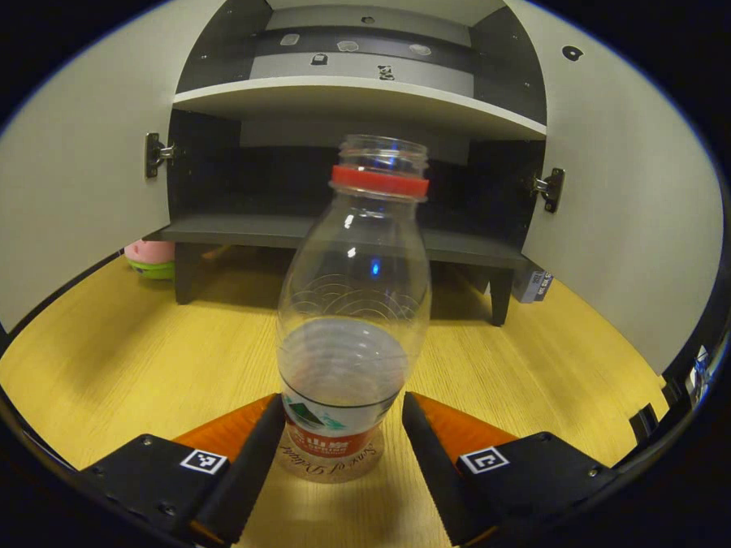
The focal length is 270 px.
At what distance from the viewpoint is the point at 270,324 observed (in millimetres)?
302

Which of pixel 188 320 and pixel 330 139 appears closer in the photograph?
pixel 188 320

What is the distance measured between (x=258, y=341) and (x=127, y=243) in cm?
19.3

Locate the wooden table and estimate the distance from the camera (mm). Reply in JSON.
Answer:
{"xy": [153, 363], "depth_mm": 202}

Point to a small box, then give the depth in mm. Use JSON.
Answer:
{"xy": [533, 282], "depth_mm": 392}

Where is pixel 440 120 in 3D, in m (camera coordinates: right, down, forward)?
(0.113, -0.251, 0.303)

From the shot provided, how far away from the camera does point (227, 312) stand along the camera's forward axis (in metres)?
0.306

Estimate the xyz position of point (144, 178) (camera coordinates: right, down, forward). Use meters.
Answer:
(-0.225, -0.115, 0.177)

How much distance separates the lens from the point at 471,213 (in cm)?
44.0

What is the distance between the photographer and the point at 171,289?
1.057ft

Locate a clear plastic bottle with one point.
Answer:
(352, 305)

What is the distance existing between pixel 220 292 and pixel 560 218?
1.491 ft

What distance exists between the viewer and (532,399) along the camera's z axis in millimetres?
227

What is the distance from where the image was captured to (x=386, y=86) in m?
0.197

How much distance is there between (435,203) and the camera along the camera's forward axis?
0.486m

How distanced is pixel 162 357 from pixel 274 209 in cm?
26.2

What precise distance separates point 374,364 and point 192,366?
0.239 meters

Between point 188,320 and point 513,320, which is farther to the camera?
point 513,320

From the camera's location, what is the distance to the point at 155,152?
0.587 feet

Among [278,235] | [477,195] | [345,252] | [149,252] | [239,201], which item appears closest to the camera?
[345,252]
